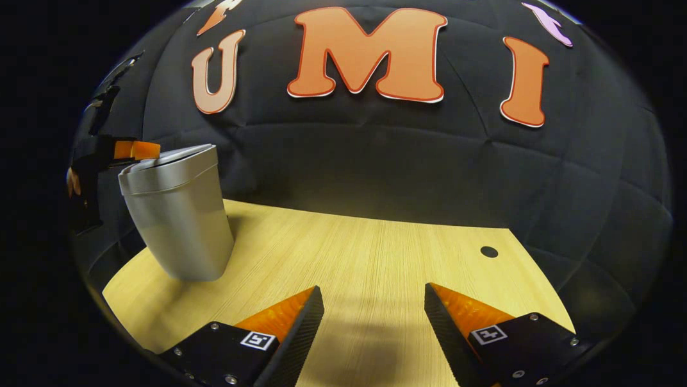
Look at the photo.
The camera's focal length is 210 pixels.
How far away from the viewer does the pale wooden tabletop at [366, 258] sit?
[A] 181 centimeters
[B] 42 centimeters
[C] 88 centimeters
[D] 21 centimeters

B

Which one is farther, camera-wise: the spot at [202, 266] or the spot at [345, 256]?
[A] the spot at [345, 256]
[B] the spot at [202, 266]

A

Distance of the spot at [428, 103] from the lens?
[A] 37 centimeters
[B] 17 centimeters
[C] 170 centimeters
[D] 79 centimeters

A

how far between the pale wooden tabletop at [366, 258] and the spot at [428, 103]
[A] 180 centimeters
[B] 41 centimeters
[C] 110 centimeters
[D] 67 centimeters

B

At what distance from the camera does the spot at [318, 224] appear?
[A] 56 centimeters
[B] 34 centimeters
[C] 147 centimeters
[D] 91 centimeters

A

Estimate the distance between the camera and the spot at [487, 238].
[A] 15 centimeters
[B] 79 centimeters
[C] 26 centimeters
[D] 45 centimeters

D

